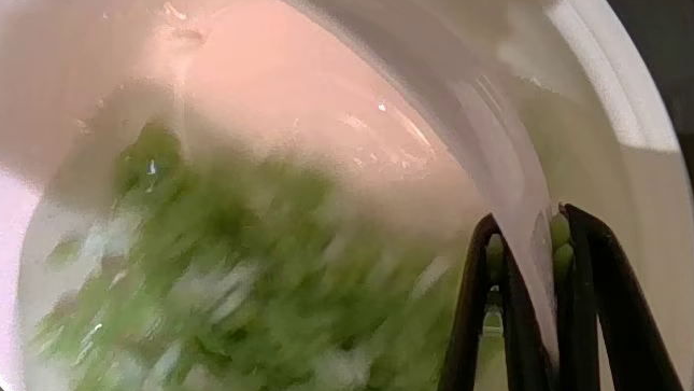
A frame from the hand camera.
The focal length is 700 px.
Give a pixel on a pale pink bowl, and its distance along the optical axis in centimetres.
(141, 84), 17.8cm
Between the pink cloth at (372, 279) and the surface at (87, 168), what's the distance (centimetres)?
Not in frame
